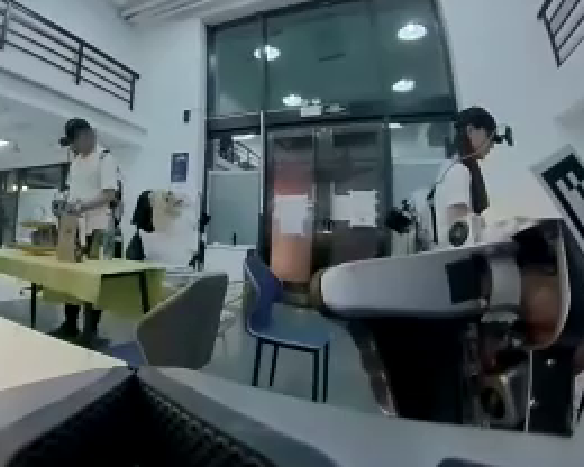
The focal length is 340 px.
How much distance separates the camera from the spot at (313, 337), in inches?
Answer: 75.0 inches
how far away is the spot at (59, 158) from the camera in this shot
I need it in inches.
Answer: 201.7 inches
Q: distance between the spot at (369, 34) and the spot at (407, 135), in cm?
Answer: 152.5 centimeters
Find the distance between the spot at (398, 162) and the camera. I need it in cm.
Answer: 465.3 centimeters
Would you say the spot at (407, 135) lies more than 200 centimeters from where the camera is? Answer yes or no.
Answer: yes
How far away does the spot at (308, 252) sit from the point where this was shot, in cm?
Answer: 484.6 centimeters
